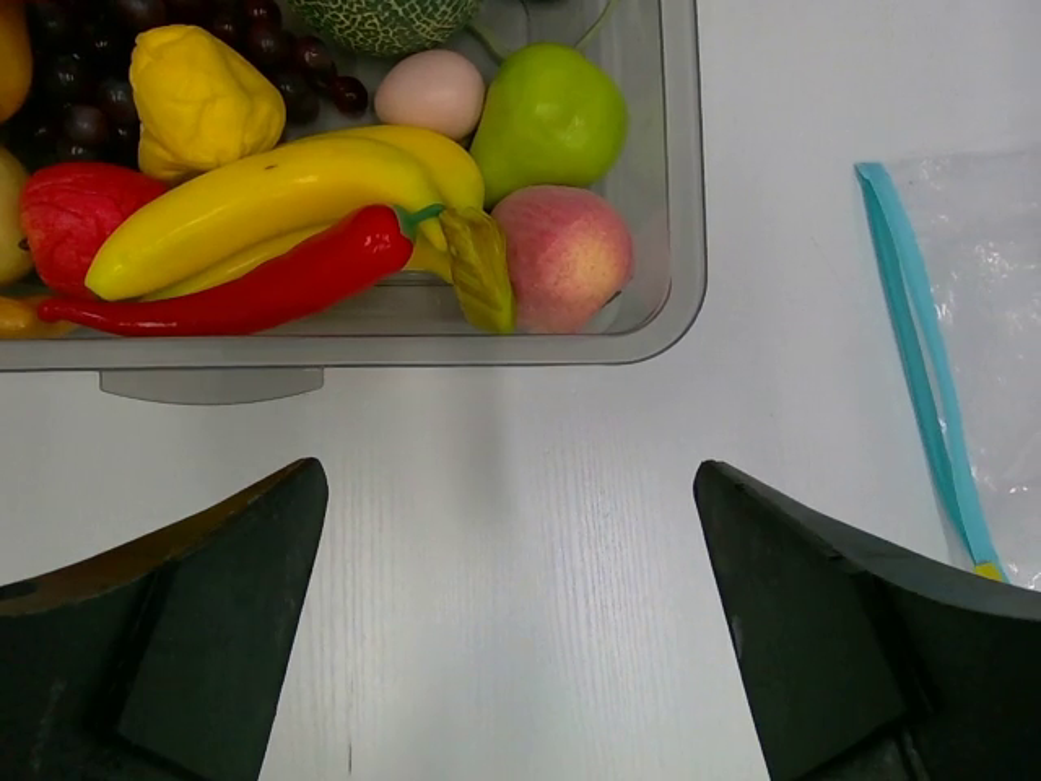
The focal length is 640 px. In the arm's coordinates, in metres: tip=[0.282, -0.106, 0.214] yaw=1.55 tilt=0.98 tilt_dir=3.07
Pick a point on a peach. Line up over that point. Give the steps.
Peach: pixel (570, 243)
Where the gripper would land: (489, 472)
Error right in the image ≈ 0.032 m
Error up in the image ≈ 0.104 m
Image right, in the arm's axes = (cos(yaw), sin(yaw)) = (cos(1.55), sin(1.55)) = (0.021, 1.000)
Image up, in the arm's axes = (-sin(yaw), cos(yaw)) = (-1.000, 0.021)
Move = error right · image right + error up · image up = 0.032 · (0.021, 1.000) + 0.104 · (-1.000, 0.021) = (-0.103, 0.034) m
Target = tip + move = (0.282, -0.106) + (-0.103, 0.034) = (0.179, -0.072) m
Length of the move = √((-0.103)² + 0.034²) = 0.108 m
Lined up before moving (within 0.02 m)? 0.108 ≥ 0.02, so no
